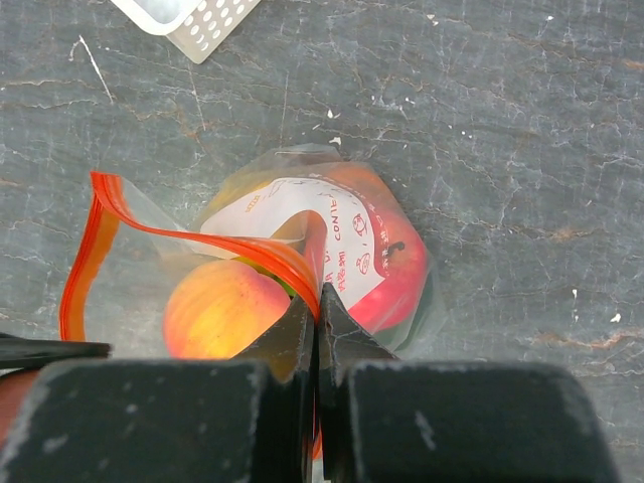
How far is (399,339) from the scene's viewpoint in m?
0.368

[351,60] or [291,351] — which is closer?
[291,351]

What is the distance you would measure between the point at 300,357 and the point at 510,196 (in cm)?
34.4

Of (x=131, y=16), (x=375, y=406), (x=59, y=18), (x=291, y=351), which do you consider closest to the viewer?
(x=375, y=406)

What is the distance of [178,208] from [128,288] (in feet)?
0.290

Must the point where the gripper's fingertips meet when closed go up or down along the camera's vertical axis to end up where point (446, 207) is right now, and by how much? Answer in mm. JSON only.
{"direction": "up", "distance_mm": 49}

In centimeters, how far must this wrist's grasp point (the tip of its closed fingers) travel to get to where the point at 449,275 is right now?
25.0

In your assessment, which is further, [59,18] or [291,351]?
[59,18]

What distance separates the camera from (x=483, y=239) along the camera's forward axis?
14.44 inches

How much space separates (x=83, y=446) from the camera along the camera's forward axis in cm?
3.0

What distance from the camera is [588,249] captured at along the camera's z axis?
1.207ft

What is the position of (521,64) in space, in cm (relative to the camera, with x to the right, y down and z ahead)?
(18.5, -16.5, 36.1)

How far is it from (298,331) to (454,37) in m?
0.361

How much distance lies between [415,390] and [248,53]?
38.2cm

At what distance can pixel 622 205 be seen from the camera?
0.367m

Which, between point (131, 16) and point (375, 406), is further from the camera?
point (131, 16)

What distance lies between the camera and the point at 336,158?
36.3cm

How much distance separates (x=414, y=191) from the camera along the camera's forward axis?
1.196ft

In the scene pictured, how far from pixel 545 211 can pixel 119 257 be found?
401mm

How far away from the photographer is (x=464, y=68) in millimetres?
361

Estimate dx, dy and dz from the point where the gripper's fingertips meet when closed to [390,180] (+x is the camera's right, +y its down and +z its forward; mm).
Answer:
(66, -74, 214)

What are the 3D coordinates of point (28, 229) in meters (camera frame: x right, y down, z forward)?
(-0.273, -0.012, 0.363)

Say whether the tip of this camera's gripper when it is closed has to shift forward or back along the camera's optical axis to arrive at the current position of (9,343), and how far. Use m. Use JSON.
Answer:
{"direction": "back", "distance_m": 0.041}

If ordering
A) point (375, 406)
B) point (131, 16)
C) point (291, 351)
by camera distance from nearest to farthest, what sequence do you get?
point (375, 406) < point (291, 351) < point (131, 16)

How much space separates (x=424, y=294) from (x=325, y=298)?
0.860 ft

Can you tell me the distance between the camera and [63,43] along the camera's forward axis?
35.7 cm

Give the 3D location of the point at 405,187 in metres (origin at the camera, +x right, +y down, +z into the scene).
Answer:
(0.077, -0.051, 0.364)
